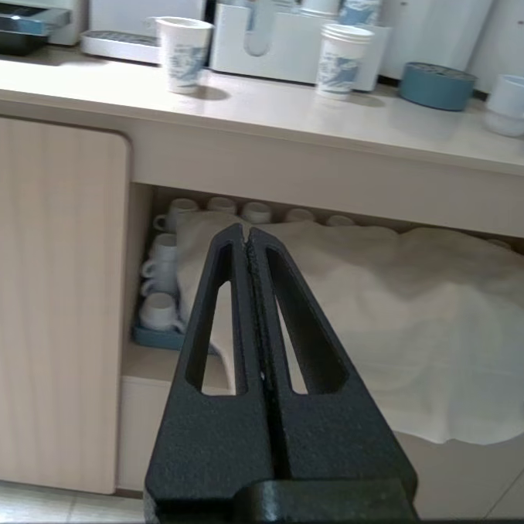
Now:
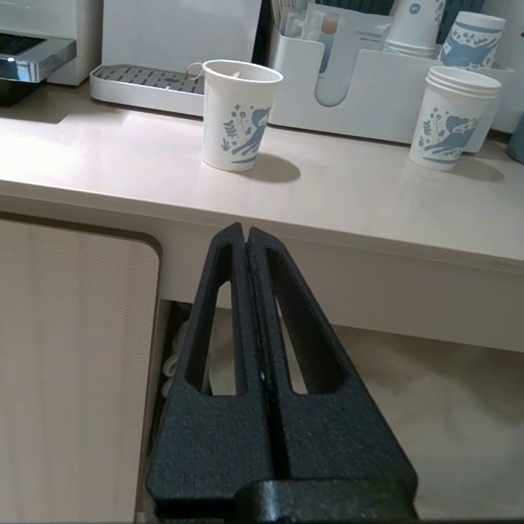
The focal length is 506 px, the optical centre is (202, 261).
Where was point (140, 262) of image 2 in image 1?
[115, 149]
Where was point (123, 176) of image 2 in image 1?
[104, 93]
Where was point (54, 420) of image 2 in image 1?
[58, 285]
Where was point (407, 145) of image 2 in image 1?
[315, 84]
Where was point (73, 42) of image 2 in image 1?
[69, 11]
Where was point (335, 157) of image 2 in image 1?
[259, 90]
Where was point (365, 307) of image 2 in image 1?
[271, 182]
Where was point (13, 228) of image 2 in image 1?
[31, 126]
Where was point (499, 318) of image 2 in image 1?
[363, 188]
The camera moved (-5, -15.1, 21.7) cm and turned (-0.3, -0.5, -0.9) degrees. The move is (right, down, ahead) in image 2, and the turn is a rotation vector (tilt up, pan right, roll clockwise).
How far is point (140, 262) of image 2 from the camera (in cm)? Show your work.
Match in image 1: (115, 149)
Lens distortion: small
Corrected for the turn = (115, 149) rotated by (0.3, 0.5, 0.9) degrees = (121, 145)
Shift in y = 145 - 262 = -117 px
Pixels from centre = 145 - 261 = -116 px
Depth = (focal length * move down - pixels from centre * move ahead) / shift = (506 * (-15.1) - (-116) * 21.7) / (-117) = (-7640.6 - (-2517.2)) / (-117) = -5123.4 / (-117) = 43.8 cm
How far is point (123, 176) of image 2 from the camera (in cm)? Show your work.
Match in image 1: (104, 93)
Lens distortion: small
Corrected for the turn = (104, 93) rotated by (0.3, 0.5, 0.9) degrees = (111, 89)
Shift in y = 89 - 176 = -87 px
Pixels from centre = 89 - 261 = -172 px
Depth = (focal length * move down - pixels from centre * move ahead) / shift = (506 * (-15.1) - (-172) * 21.7) / (-87) = (-7640.6 - (-3732.4)) / (-87) = -3908.2 / (-87) = 44.9 cm
